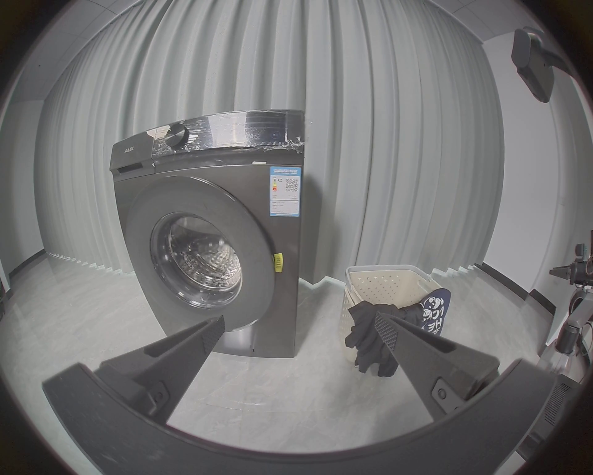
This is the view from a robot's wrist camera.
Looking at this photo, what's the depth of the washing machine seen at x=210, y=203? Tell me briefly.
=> About 311 millimetres.
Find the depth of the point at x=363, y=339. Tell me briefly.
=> It's 429 millimetres away.
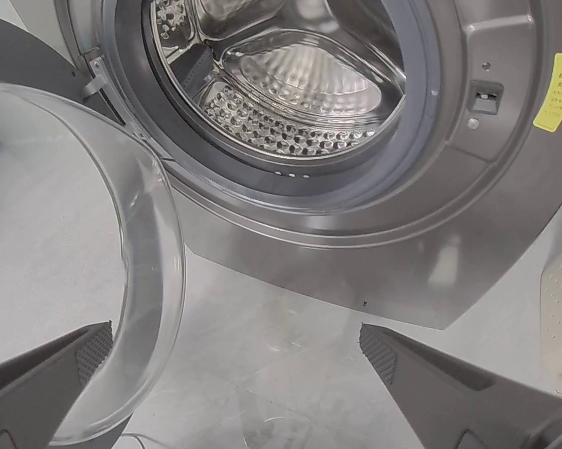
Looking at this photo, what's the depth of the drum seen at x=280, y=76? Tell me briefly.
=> About 486 millimetres.
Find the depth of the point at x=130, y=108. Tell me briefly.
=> It's 263 millimetres away.
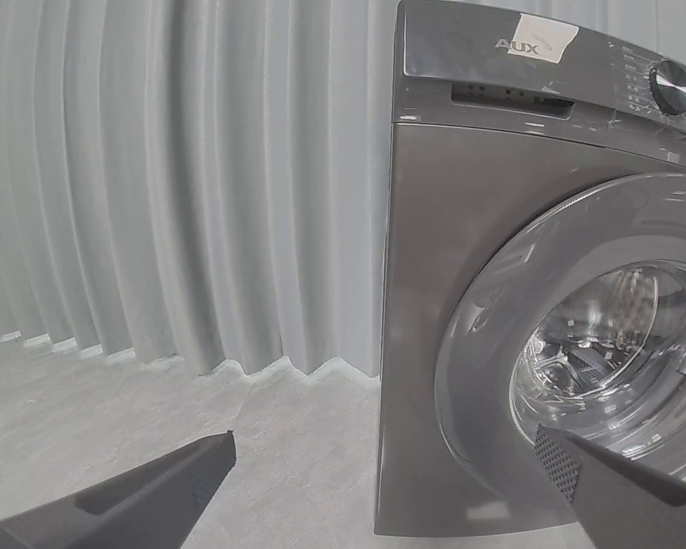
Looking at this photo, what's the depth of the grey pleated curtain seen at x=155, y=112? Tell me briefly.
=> About 741 millimetres.
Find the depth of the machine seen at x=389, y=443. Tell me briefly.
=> It's 410 millimetres away.
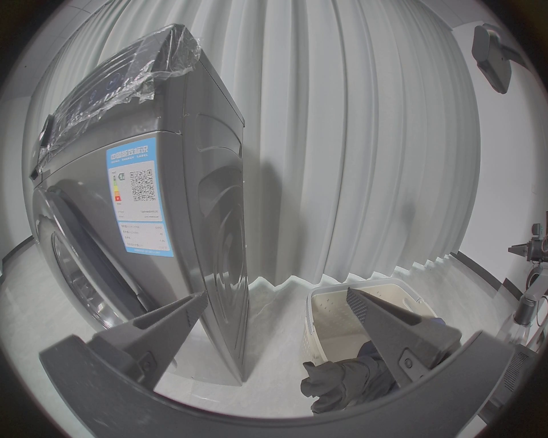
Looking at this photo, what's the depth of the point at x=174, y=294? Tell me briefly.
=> About 144 millimetres.
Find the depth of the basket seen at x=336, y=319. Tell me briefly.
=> It's 466 millimetres away.
